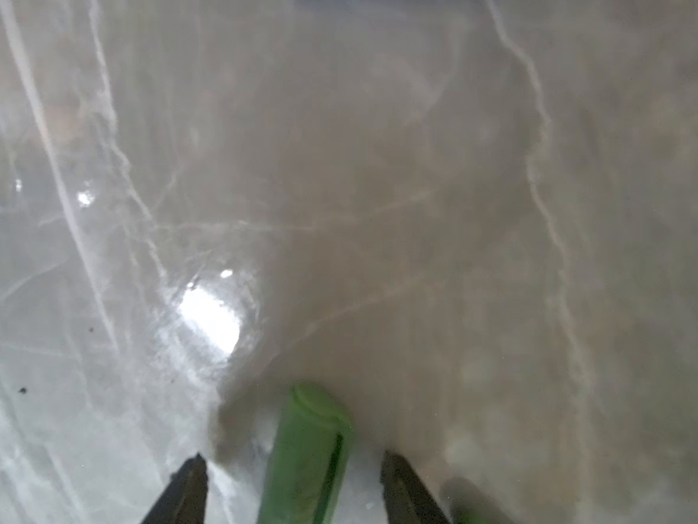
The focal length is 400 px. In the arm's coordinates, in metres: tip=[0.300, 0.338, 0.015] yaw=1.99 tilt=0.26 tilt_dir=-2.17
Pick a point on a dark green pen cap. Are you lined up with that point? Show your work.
Dark green pen cap: at (314, 428)
Where the gripper would land: (287, 481)
Offset right in the image: about 0.006 m
Offset up in the image: about 0.015 m
Image right, in the arm's axes = (cos(yaw), sin(yaw)) = (cos(1.99), sin(1.99)) = (-0.407, 0.913)
Image up, in the arm's axes = (-sin(yaw), cos(yaw)) = (-0.913, -0.407)
Move = offset right * image right + offset up * image up = 0.006 * (-0.407, 0.913) + 0.015 * (-0.913, -0.407) = (-0.016, -0.001) m
Goal = tip + move = (0.300, 0.338) + (-0.016, -0.001) = (0.284, 0.337) m
Length of the move = sqrt((-0.016)^2 + (-0.001)^2) = 0.016 m
Lined up (within 0.02 m)? 0.016 < 0.02, so yes
